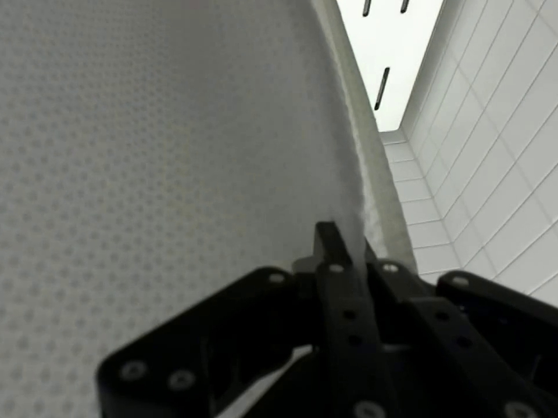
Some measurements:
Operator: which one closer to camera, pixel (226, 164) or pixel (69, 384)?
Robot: Pixel (69, 384).
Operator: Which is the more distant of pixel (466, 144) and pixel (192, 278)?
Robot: Pixel (466, 144).
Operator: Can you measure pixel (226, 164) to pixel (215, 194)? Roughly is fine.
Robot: 17 millimetres.
